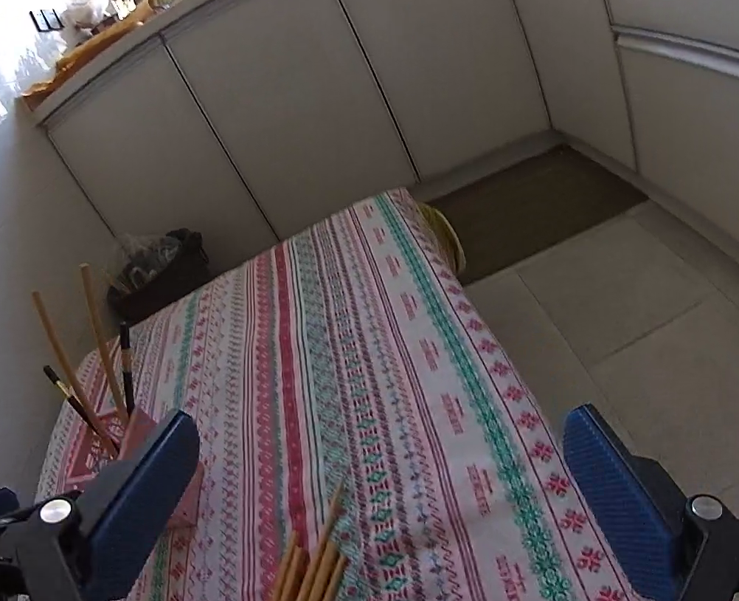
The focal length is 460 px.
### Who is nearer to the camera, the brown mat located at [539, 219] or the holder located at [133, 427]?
The holder

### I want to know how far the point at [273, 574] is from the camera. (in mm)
285 millimeters

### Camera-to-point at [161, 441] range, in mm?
94 millimeters

